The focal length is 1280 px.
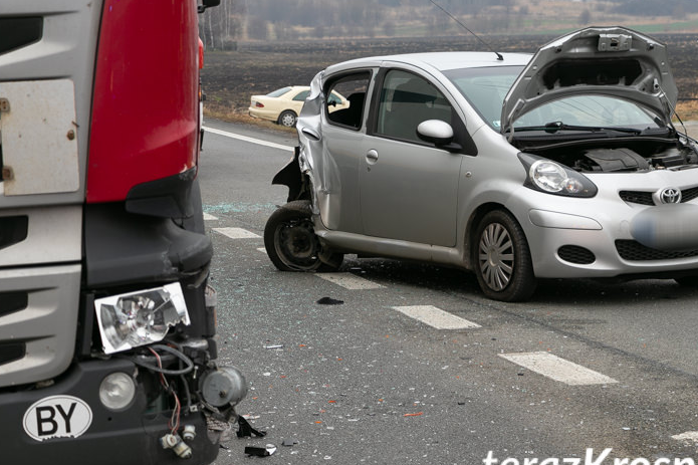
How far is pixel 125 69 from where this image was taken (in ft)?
11.4

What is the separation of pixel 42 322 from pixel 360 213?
6.32m

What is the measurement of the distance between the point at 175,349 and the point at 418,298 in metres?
5.57

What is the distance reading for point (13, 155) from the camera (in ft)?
11.3

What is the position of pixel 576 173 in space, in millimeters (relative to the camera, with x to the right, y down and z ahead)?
(1526, -397, 8527)

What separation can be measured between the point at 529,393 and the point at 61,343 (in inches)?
129

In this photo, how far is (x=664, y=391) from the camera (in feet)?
20.4

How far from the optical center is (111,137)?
350 centimetres

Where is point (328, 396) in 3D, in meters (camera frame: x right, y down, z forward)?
(-0.10, 0.80, 6.22)

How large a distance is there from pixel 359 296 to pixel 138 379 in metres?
5.69

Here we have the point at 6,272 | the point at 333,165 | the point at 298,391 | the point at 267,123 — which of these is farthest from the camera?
the point at 267,123

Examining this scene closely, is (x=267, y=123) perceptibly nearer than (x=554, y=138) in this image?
No

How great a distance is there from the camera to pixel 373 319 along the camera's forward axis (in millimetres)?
8251

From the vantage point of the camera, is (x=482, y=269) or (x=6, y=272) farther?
(x=482, y=269)

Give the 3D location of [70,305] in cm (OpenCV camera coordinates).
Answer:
(-75, 20, 347)

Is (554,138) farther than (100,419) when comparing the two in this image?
Yes

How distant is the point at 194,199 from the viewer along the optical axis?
4.00 m

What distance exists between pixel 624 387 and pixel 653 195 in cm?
249

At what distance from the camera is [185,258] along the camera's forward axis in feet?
11.9

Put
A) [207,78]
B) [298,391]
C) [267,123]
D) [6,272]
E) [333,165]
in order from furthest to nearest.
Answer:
[207,78] → [267,123] → [333,165] → [298,391] → [6,272]

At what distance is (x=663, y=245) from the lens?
27.8ft

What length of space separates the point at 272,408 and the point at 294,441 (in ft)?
1.93

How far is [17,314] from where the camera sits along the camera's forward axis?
346 centimetres
